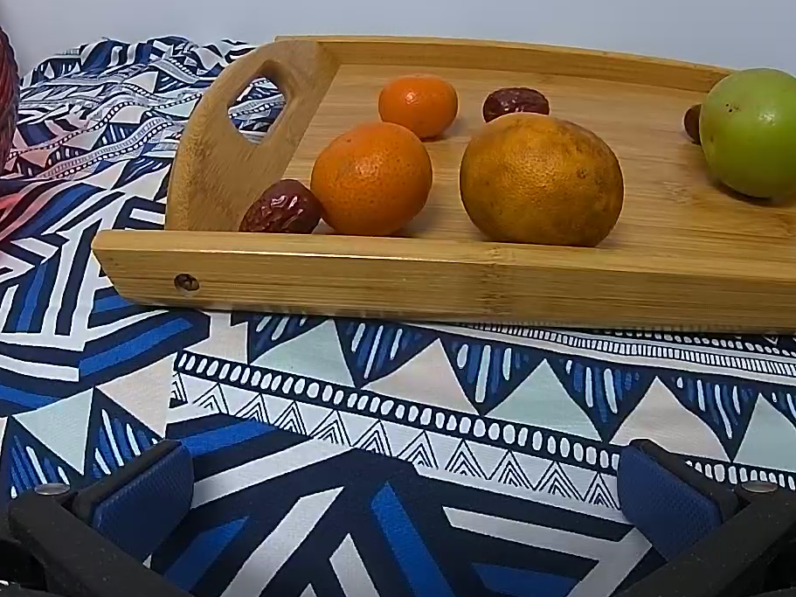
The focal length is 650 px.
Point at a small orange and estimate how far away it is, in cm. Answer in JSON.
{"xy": [370, 177], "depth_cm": 20.0}
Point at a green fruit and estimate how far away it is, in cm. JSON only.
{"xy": [759, 121], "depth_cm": 22.9}
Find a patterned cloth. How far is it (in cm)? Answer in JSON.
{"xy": [385, 473], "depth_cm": 15.5}
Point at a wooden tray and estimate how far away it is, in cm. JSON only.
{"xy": [662, 275], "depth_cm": 17.8}
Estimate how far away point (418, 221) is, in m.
0.230
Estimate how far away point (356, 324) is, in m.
0.197
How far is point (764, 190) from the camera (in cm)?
24.4
